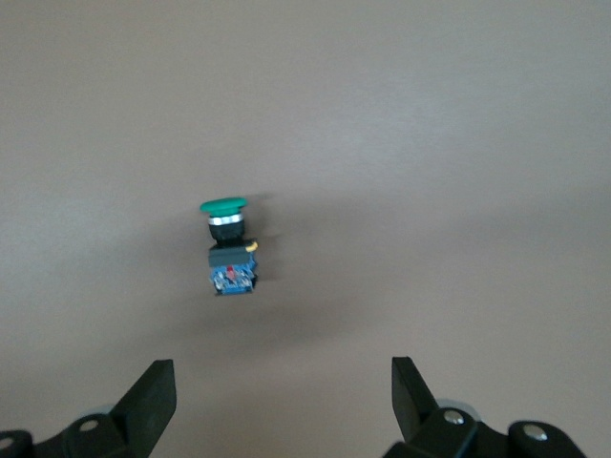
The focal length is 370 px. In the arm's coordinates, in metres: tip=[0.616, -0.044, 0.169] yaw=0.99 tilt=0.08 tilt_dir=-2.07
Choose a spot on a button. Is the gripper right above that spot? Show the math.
Button: pixel (230, 250)
Where the gripper would land: (308, 273)
Offset right in the picture ≈ -0.064 m
Offset up in the picture ≈ 0.025 m
Picture right, in the arm's axes = (cos(yaw), sin(yaw)) = (cos(0.99), sin(0.99)) = (0.549, 0.836)
Picture up, in the arm's axes = (-sin(yaw), cos(yaw)) = (-0.836, 0.549)
Move = offset right × picture right + offset up × picture up = -0.064 × (0.549, 0.836) + 0.025 × (-0.836, 0.549) = (-0.056, -0.040) m
New position = tip + move = (0.616, -0.044) + (-0.056, -0.040) = (0.560, -0.084) m
Distance to move = √((-0.056)² + (-0.040)²) = 0.069 m
Lined up (within 0.02 m)? 0.069 ≥ 0.02, so no
